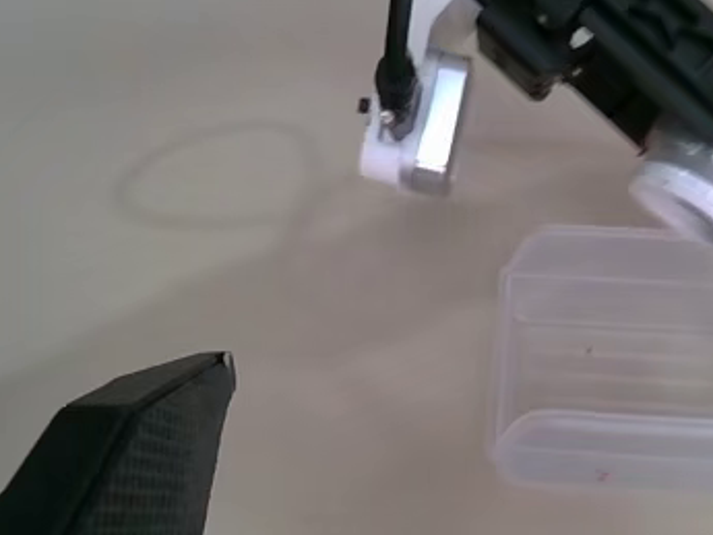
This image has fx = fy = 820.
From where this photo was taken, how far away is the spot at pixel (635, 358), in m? 0.315 m
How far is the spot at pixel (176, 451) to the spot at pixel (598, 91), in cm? 20.4 cm
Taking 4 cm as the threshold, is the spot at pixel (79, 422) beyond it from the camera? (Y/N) Y
